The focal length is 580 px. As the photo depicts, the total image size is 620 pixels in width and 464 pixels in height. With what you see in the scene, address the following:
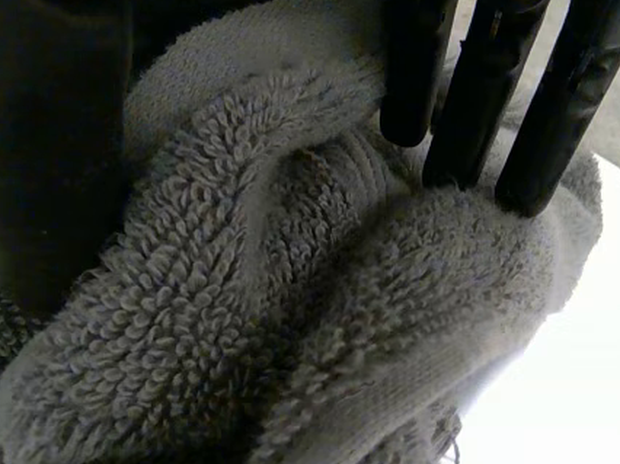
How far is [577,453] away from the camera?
0.300m

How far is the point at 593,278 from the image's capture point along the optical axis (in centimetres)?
41.8

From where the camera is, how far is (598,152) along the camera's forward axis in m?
0.572

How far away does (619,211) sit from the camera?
500mm

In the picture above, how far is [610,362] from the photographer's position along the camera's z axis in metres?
0.359

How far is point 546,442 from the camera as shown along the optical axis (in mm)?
298
